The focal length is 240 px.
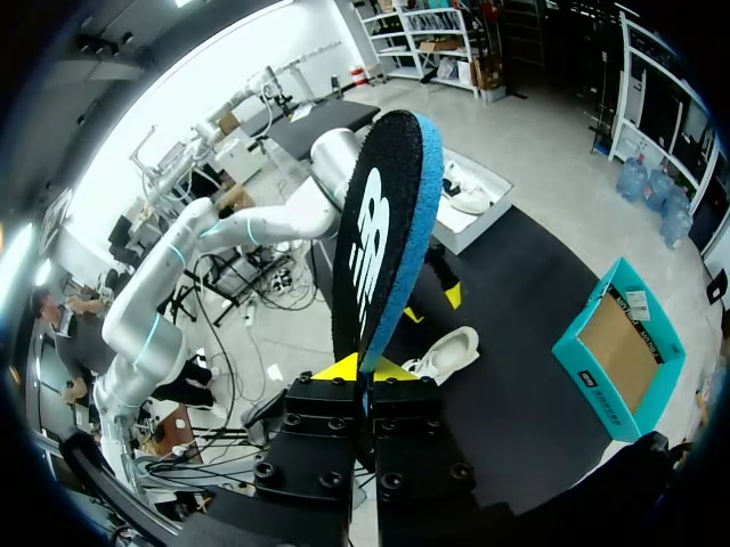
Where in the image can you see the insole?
[382,228]

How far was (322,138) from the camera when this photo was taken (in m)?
0.391

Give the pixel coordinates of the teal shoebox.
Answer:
[584,385]

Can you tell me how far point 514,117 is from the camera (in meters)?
2.090

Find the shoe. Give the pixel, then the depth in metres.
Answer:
(452, 351), 0.518 metres

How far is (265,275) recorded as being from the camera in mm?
1973

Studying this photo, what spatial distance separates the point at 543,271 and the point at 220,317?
2.330m

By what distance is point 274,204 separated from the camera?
8.477 feet

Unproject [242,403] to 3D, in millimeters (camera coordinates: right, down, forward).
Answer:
(-959, 1043, 1469)

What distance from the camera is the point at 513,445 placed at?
0.387 meters

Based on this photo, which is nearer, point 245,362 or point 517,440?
point 517,440

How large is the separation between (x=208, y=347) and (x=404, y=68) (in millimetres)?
5670

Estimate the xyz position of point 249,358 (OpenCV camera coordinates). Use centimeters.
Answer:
(-92.9, 70.8, 165.4)

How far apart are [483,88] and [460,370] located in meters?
3.442

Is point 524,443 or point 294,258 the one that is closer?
point 524,443

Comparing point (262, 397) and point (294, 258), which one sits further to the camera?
point (294, 258)

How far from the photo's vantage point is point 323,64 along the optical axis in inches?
131.54

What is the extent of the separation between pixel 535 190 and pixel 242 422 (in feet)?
8.670

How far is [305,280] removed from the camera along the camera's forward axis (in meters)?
1.848

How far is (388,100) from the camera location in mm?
3192
